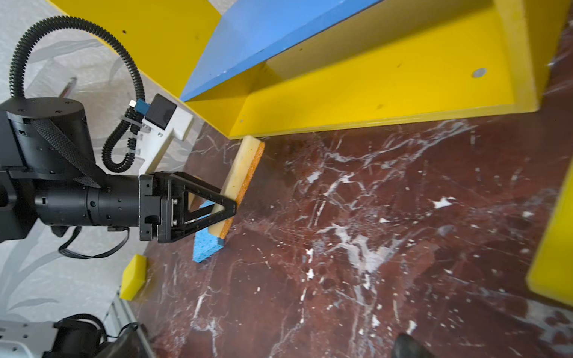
Distance to the spot at pixel <271, 350> exceeds distance to the spot at pixel <521, 29> by how much?
3.7 inches
Distance to the spot at pixel <340, 330> exceeds distance to the spot at pixel <478, 318> by how much?
2.1 inches
Straight-line distance, the spot at pixel <15, 155> to the spot at pixel <340, 330>?
13.0 inches
Find the depth of the spot at pixel <15, 155>.
8.1 inches
For this image, determine the depth of the spot at pixel <528, 94>.
8.3 inches
